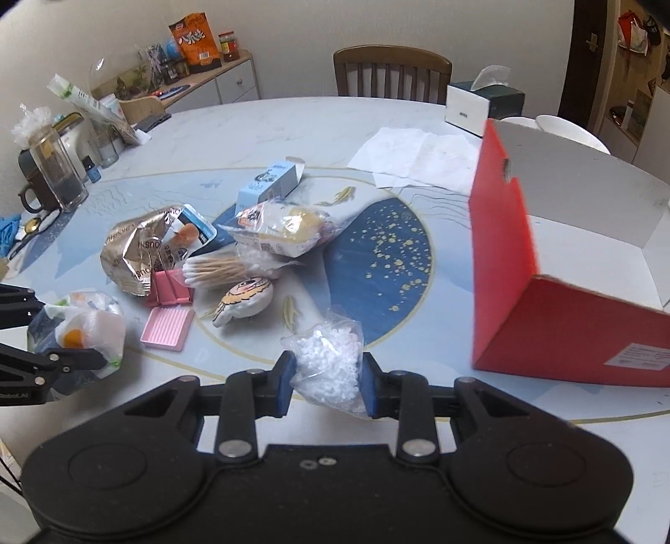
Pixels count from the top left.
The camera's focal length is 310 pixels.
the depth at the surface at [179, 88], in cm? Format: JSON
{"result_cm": 77}
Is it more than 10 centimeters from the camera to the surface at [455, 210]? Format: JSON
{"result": true}
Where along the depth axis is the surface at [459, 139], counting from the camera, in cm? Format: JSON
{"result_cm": 42}
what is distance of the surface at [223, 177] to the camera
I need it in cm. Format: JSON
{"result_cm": 40}
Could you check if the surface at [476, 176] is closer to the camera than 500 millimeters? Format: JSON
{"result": true}
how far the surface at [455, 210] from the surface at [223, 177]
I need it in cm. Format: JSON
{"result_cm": 31}
